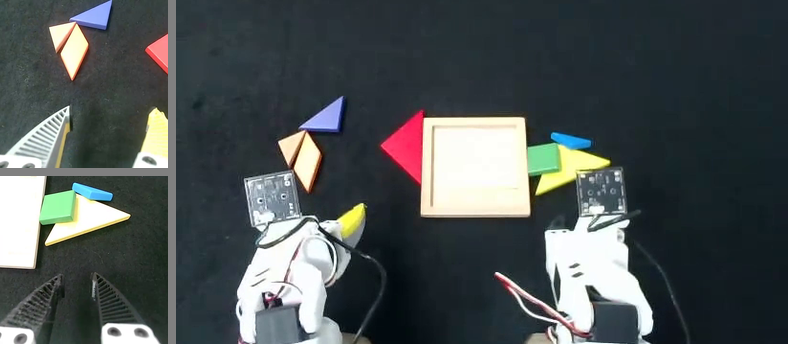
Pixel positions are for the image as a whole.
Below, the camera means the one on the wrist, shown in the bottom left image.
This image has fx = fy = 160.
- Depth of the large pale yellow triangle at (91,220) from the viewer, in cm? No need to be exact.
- The camera is 17cm from the large pale yellow triangle at (91,220).
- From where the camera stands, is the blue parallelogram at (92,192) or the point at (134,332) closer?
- The point at (134,332) is nearer.
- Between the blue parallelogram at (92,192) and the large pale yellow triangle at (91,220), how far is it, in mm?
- ~30mm
